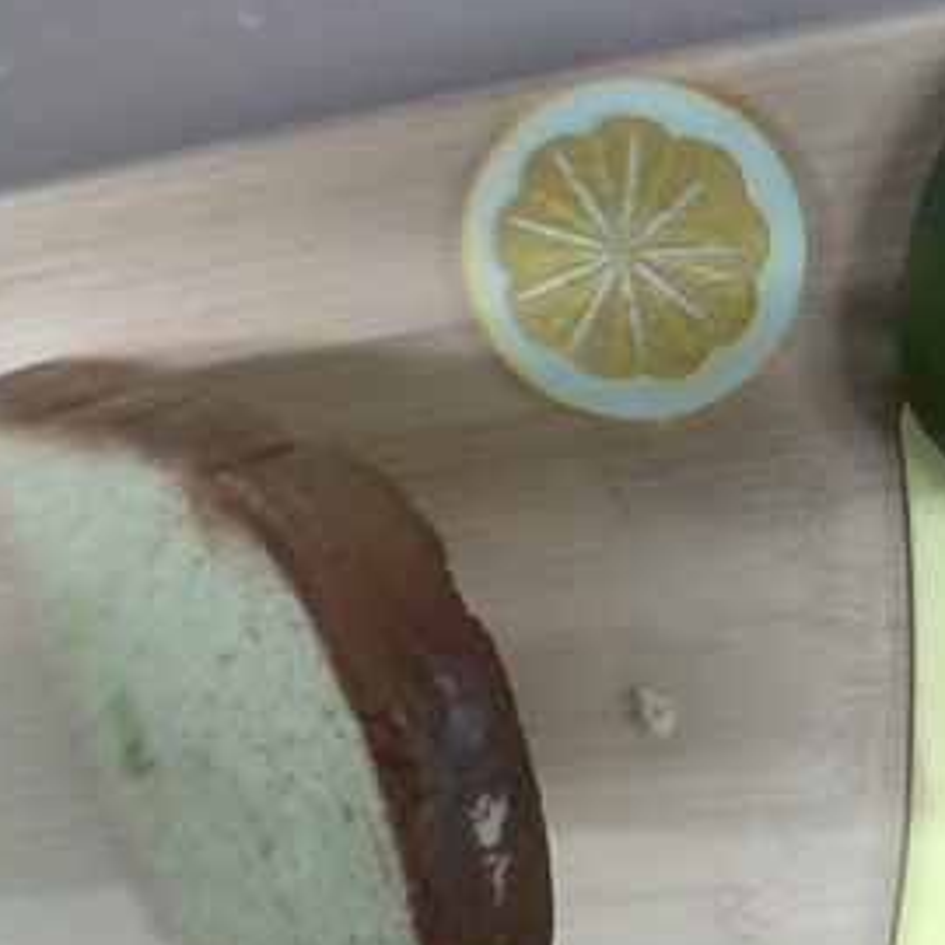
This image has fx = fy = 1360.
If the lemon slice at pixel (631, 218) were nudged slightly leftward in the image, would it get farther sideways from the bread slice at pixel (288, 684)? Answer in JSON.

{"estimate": "no"}

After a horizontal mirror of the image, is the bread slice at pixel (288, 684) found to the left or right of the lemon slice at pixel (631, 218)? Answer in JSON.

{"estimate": "right"}

